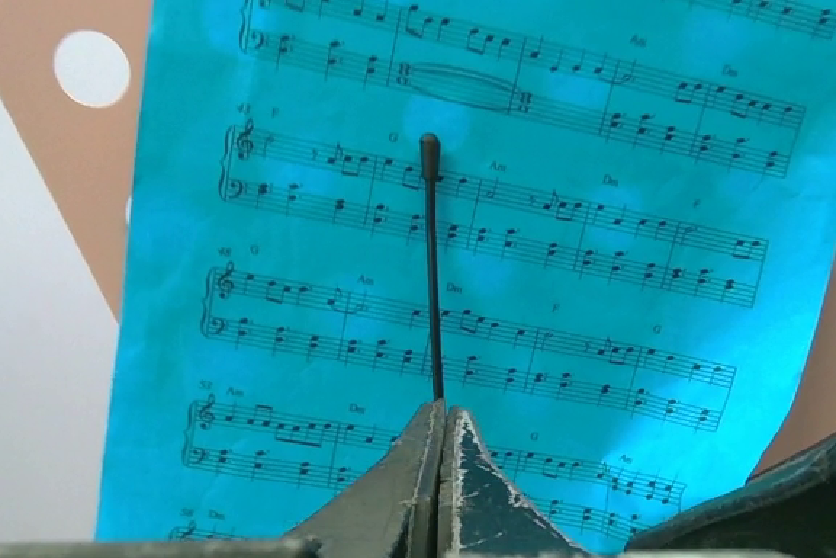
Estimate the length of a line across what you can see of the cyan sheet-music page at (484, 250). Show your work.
True size ≈ 21.7 cm
Endpoints: (129, 242), (833, 259)
Size in the image = sqrt((833 - 129)^2 + (259 - 242)^2) = 704 px
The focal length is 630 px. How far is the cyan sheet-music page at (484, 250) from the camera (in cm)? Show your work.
Distance = focal length * true size / size in the image = 630 * 21.7 / 704 = 19.4 cm
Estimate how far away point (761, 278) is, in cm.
19.9
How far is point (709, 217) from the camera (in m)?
0.19
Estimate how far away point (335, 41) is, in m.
0.17
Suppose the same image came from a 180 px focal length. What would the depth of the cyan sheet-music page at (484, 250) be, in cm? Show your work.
Distance = focal length * true size / size in the image = 180 * 21.7 / 704 = 5.5 cm
